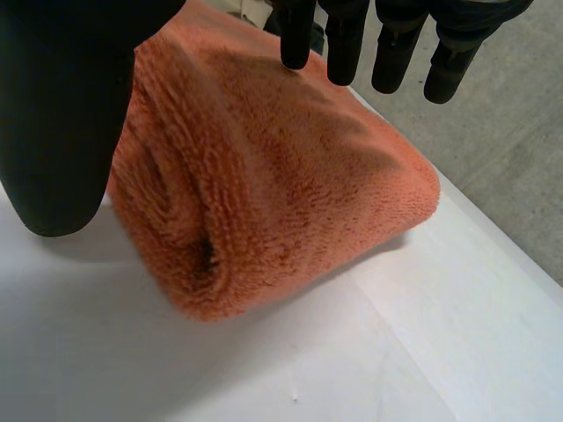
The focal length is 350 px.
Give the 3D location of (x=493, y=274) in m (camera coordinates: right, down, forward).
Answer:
(0.209, 0.065, 0.335)

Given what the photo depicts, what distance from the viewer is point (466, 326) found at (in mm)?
219

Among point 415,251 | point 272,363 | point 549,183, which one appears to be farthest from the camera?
point 549,183

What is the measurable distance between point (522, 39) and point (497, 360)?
0.605m

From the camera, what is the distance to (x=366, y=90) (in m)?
0.779

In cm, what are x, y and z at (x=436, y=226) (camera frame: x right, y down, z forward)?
(15.6, 1.8, 34.0)

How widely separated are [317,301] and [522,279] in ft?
1.229

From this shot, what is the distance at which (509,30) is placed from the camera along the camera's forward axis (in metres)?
0.598

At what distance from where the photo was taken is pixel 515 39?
592 mm

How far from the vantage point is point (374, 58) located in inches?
30.03

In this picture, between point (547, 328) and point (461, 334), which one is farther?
point (547, 328)

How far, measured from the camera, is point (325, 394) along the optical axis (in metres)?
0.121

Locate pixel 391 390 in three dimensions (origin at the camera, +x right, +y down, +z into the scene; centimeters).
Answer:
(4.5, 7.4, 13.8)

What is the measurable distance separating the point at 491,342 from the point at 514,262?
28.1cm

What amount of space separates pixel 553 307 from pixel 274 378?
1.412 ft

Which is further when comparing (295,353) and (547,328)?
(547,328)

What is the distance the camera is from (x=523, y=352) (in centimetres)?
24.3

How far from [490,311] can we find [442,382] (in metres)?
0.131

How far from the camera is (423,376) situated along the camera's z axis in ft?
0.515

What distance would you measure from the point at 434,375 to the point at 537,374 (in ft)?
0.402

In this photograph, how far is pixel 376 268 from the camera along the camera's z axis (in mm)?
205

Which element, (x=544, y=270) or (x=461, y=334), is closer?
(x=461, y=334)

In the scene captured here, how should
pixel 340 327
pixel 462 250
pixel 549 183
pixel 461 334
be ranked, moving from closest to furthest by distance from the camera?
1. pixel 340 327
2. pixel 461 334
3. pixel 462 250
4. pixel 549 183
